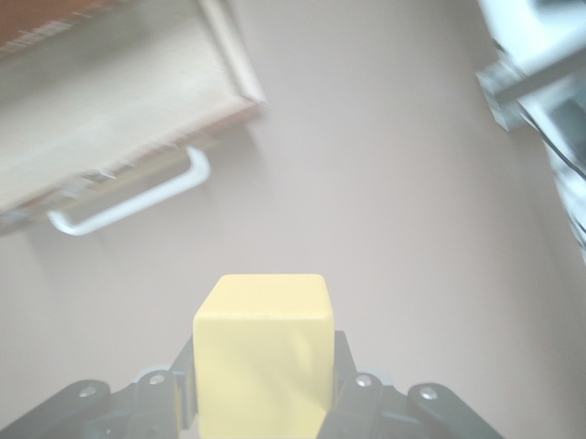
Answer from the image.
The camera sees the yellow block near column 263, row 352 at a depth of 12.8 cm.
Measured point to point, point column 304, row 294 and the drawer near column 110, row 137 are 34.2 cm apart.
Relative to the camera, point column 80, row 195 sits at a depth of 35.1 cm.
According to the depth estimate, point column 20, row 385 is 52.4 cm from the camera.
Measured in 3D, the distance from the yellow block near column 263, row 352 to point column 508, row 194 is 52.9 cm.
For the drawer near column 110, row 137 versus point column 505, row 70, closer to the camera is the drawer near column 110, row 137.
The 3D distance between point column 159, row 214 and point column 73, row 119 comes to 17.1 cm.
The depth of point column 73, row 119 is 38.7 cm.
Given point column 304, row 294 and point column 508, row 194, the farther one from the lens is point column 508, row 194.
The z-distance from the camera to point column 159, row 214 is 51.6 cm.
